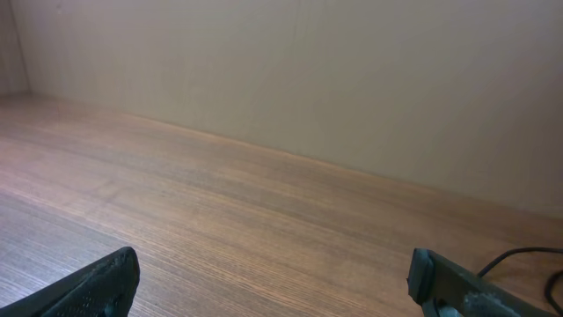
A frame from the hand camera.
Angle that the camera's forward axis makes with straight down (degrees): 65 degrees
